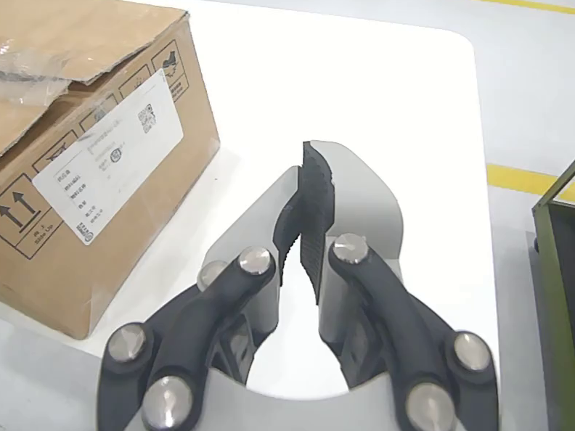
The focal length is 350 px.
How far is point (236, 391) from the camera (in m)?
0.062
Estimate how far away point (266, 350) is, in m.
0.275
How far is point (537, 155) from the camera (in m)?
1.290
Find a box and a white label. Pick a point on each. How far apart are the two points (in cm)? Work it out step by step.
Box: pixel (31, 135), depth ~ 20.9 cm
White label: pixel (108, 162), depth ~ 25.9 cm
Offset across the image ~ 2.5 cm
Depth offset = 25.9 - 20.9 = 5.0 cm
Distance = sqrt(offset across the image**2 + depth offset**2) = sqrt(2.5**2 + 5.0**2) = 5.6 cm
